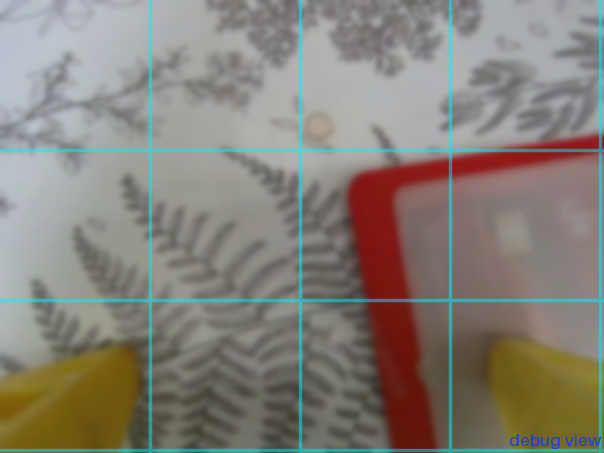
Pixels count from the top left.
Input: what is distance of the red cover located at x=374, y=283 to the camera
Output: About 9.7 cm
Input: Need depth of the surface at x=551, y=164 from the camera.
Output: About 10.2 cm
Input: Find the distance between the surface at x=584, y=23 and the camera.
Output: About 10.9 cm
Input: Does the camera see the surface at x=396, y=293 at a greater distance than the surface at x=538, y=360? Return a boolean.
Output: True
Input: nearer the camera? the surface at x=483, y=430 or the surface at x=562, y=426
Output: The surface at x=562, y=426
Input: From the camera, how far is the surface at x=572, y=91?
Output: About 10.7 cm
